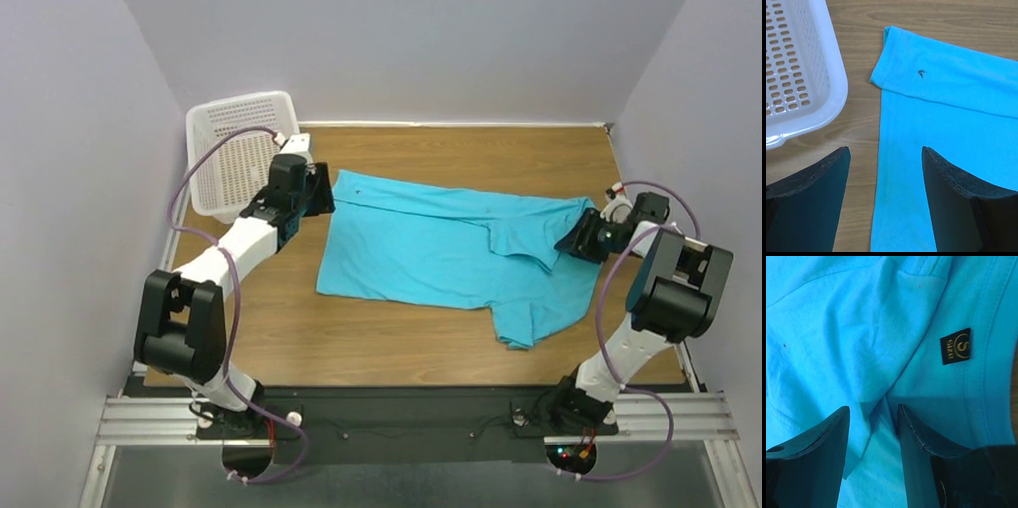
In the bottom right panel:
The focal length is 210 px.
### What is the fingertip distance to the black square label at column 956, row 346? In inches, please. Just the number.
2.8

